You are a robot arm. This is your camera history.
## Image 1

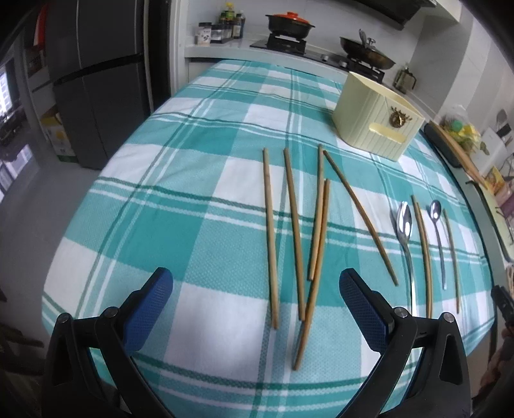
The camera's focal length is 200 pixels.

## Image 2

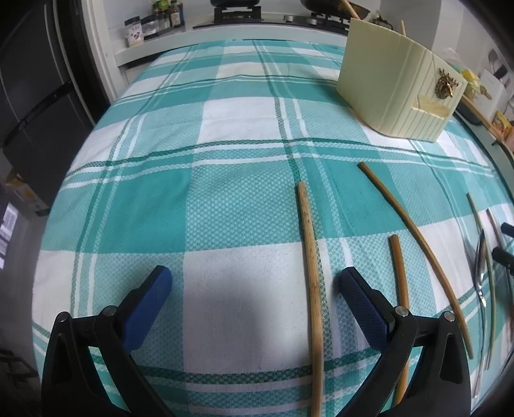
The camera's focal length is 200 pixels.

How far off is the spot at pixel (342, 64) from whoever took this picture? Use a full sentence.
The image puts the spot at pixel (342, 64) at a depth of 7.6 inches.

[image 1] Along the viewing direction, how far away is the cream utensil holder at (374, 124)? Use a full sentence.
The distance from the camera to the cream utensil holder at (374, 124) is 11.2 inches.

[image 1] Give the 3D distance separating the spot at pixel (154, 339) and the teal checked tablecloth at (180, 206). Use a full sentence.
The spot at pixel (154, 339) and the teal checked tablecloth at (180, 206) sit about 5.4 inches from each other.

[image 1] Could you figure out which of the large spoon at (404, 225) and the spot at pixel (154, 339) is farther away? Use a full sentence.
In terms of distance to the camera, between the large spoon at (404, 225) and the spot at pixel (154, 339) the larger belongs to the large spoon at (404, 225).

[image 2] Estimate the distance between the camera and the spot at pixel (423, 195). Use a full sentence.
From where the picture was taken, the spot at pixel (423, 195) is about 5.5 inches away.

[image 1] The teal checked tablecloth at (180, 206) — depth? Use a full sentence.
Seen from the camera, the teal checked tablecloth at (180, 206) lies at a depth of 8.0 inches.

